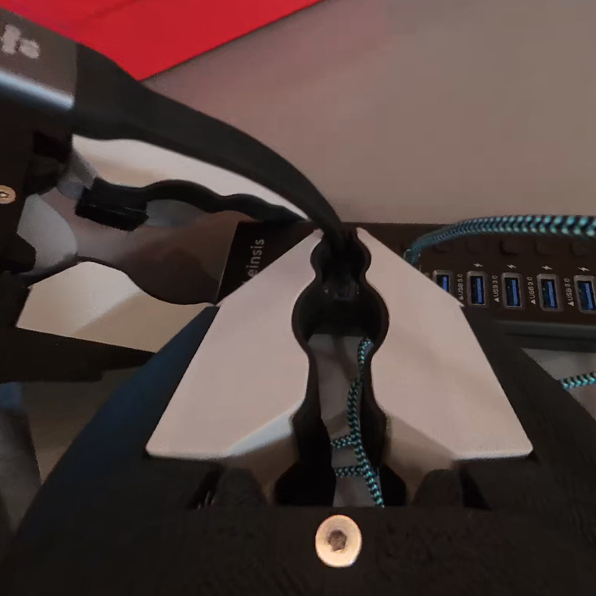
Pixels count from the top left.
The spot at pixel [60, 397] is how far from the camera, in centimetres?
20.6 centimeters, roughly.

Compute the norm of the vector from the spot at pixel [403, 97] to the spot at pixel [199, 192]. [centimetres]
Approximately 15.5 centimeters.

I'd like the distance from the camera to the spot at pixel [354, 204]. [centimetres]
21.1 centimeters, roughly.

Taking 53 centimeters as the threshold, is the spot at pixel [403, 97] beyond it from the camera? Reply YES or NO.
NO

